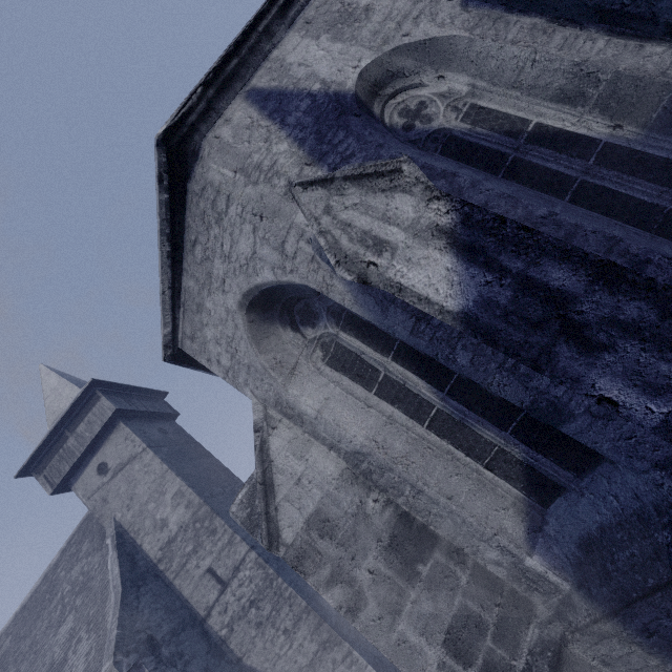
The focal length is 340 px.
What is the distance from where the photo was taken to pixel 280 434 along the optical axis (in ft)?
13.0

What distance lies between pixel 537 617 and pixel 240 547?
10.2 meters

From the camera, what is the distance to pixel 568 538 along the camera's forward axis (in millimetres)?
2908

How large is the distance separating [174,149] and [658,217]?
14.2 ft

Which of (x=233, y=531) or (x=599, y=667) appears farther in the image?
(x=233, y=531)

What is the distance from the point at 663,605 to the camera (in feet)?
7.80

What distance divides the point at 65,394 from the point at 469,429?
57.3ft

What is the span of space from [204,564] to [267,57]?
43.8 ft

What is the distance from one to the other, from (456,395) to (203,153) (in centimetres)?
359

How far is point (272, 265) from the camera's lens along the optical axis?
3348 millimetres

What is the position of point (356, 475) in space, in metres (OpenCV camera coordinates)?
(0.23, 1.55, 3.75)

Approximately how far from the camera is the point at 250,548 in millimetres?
10852

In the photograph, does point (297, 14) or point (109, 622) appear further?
point (109, 622)

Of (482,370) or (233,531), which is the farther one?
(233,531)

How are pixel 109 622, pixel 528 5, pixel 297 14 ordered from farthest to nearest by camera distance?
pixel 109 622 > pixel 297 14 > pixel 528 5

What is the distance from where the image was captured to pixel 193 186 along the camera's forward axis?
3.59 metres

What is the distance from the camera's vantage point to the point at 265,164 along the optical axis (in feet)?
10.6

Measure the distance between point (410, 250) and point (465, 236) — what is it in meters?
0.25

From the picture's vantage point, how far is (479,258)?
145 centimetres

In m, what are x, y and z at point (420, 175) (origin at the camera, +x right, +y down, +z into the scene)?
(0.38, -0.72, 1.50)

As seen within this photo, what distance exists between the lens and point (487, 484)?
10.8 feet

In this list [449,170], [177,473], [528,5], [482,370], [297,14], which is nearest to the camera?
[482,370]

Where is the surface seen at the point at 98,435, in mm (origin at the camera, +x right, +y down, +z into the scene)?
(-9074, 3786, 12820)
